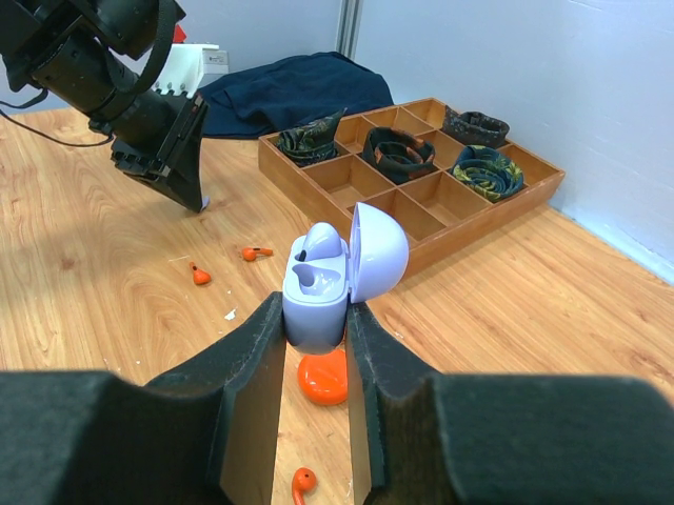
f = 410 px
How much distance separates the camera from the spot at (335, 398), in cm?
32.0cm
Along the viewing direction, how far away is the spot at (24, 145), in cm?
53.4cm
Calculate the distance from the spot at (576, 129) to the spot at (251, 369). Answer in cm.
62.7cm
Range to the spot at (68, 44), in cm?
29.8cm
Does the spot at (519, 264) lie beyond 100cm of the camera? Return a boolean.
false
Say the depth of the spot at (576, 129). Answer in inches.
22.2in
